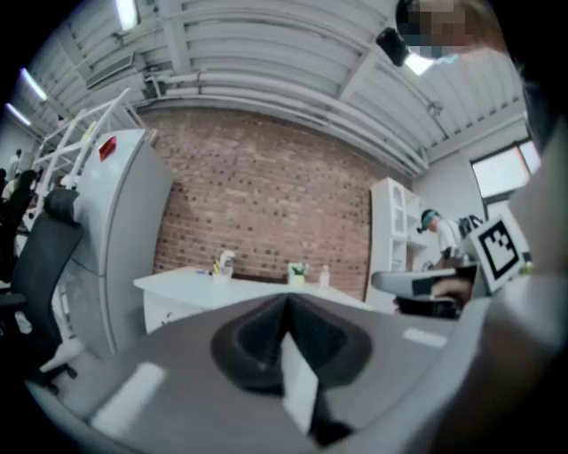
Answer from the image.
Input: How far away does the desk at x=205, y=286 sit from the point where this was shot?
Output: 60.5 centimeters
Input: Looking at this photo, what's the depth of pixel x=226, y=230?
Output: 105.0 centimeters
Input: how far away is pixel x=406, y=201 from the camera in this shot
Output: 130.1 centimeters
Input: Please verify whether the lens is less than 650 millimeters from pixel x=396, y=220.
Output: No
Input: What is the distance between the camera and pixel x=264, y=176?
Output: 118.9 centimeters
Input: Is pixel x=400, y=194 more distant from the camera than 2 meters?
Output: No
